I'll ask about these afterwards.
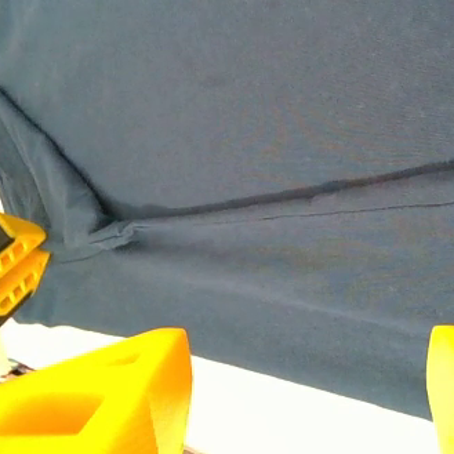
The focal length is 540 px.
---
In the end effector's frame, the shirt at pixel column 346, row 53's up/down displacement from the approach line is 1.4 cm up.
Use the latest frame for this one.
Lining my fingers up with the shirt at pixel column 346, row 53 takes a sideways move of 1.6 cm to the right.
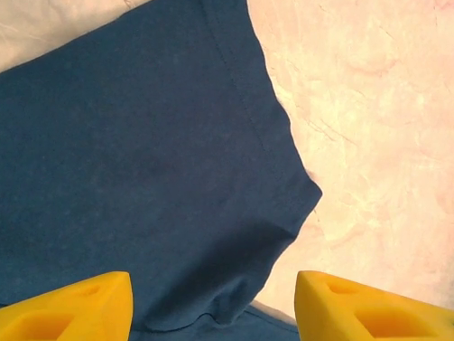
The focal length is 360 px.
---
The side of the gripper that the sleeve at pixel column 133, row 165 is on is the left.
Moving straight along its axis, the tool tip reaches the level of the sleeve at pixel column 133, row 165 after 9.1 cm.
